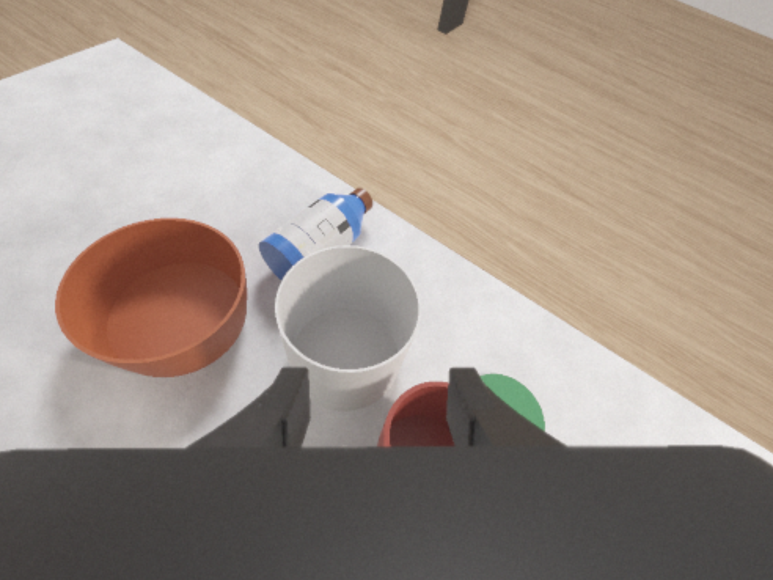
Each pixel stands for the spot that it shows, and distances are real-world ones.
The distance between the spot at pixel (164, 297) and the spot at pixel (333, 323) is 17.6 cm.
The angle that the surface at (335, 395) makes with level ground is 89°.
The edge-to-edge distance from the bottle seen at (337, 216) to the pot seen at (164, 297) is 2.6 cm.
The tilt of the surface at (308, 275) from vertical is 0°.
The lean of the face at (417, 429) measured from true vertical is 90°.
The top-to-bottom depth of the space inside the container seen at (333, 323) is 10.8 cm.
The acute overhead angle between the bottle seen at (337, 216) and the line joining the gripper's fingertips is 51°.
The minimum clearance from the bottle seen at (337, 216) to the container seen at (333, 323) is 2.7 cm.
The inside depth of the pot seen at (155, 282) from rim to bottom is 5.9 cm.
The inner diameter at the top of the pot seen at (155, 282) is 14.5 cm.
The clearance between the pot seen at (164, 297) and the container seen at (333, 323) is 4.3 cm.
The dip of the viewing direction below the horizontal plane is 57°.
